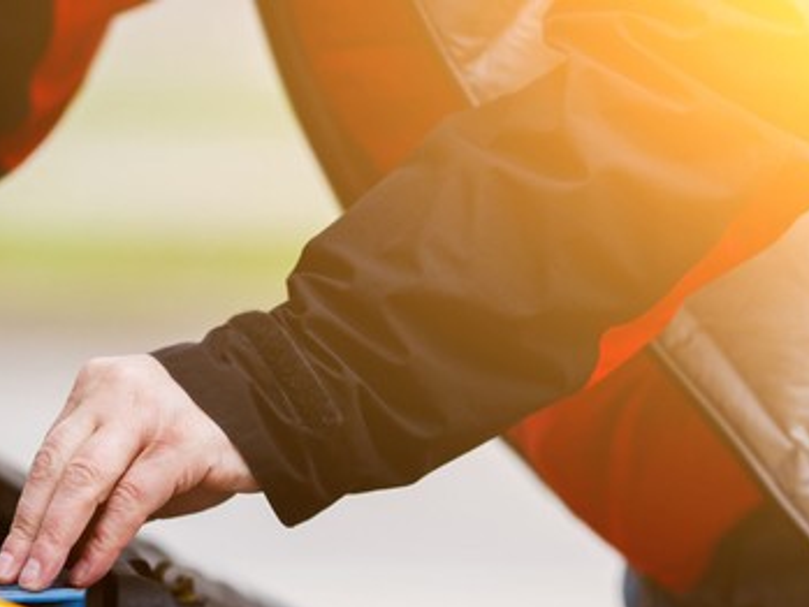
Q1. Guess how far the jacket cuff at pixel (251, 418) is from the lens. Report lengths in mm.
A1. 1872 millimetres

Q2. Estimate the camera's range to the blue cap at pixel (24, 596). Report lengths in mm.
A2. 1844 millimetres

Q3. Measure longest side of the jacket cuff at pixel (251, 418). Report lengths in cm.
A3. 10.8 centimetres

